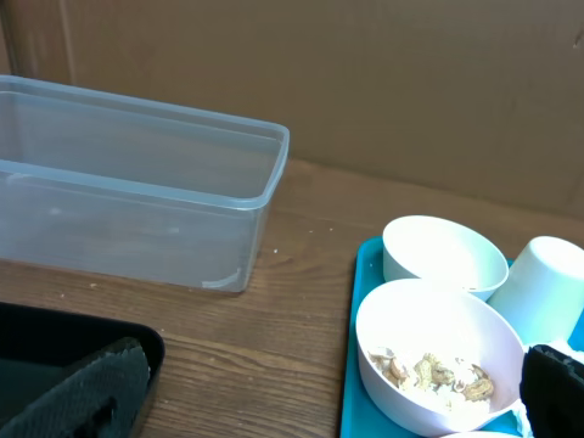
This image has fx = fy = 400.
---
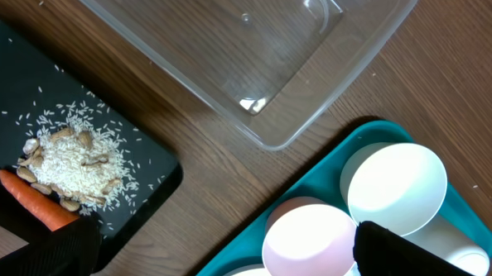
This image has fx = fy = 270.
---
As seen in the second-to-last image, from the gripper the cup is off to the right.
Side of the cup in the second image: right.
